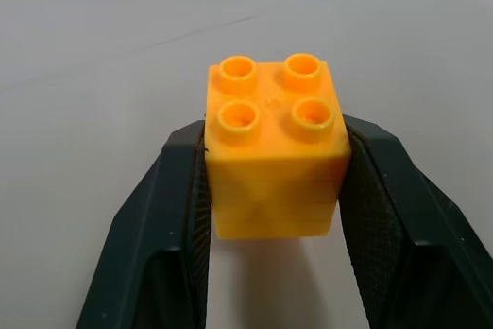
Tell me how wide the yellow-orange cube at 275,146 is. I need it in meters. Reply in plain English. A grasp on the yellow-orange cube at 275,146 requires a jaw opening of about 0.030 meters.
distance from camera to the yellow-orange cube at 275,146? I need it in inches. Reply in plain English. The yellow-orange cube at 275,146 appears at a camera distance of 3.1 inches.
